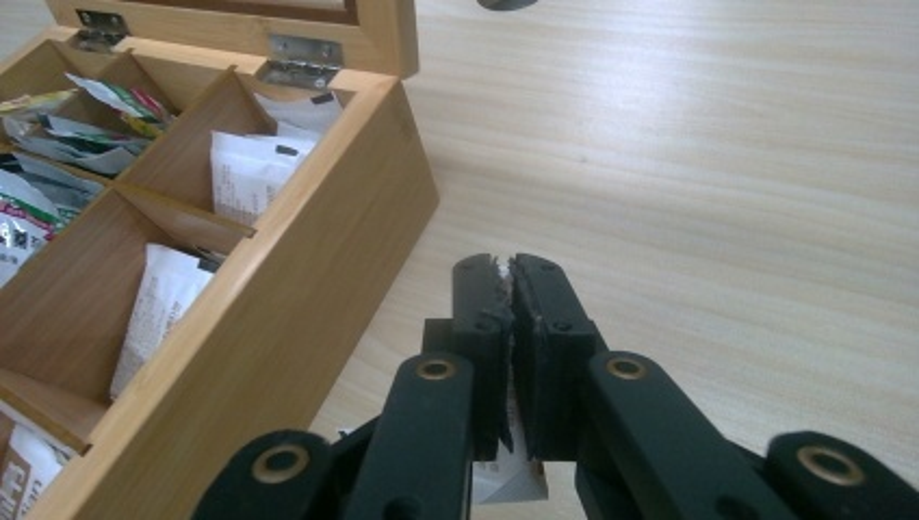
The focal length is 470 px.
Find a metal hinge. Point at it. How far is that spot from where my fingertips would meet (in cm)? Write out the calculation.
Where the fingertips would meet: at (496, 287), depth ≈ 11.2 cm
Metal hinge: at (308, 59), depth ≈ 19.4 cm
Ahead = object depth - fingertip depth = 19.4 - 11.2 = 8.2 cm
Right of the fingertips ≈ -7.1 cm
Down from the fingertips ≈ -8.9 cm
Total distance = √(ahead² + right² + down²) = √(8.2² + (-7.1)² + (-8.9)²) = 14.0 cm
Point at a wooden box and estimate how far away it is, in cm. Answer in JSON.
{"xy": [235, 382], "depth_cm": 14.4}
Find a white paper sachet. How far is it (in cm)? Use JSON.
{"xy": [174, 282], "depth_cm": 17.4}
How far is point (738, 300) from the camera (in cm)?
18.6
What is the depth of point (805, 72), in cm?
24.4
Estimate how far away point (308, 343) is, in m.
0.172
